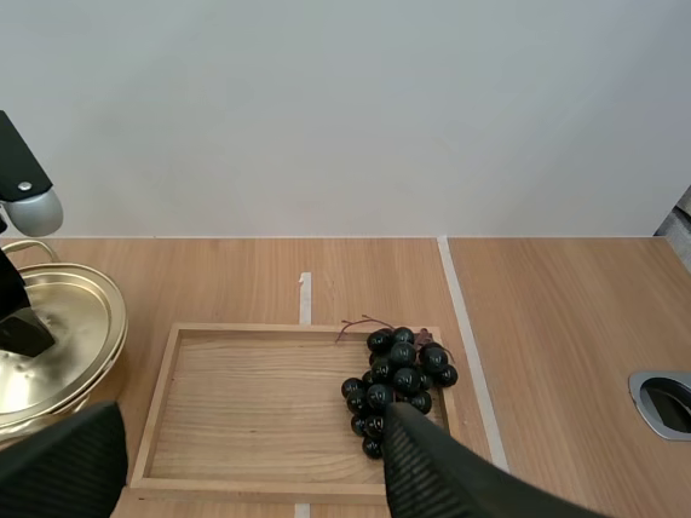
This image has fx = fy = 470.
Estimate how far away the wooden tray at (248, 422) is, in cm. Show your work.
True span ~ 16.1 cm
Edges: (256, 500), (261, 324)
Span in pixels = sqrt((261 - 256)**2 + (500 - 324)**2) = 176 px
Distance from the camera = focal length * true span / span in pixels = 470 * 16.1 / 176 = 43.0 cm
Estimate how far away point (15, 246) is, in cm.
44.3
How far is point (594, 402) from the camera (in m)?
0.428
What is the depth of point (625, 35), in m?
0.396
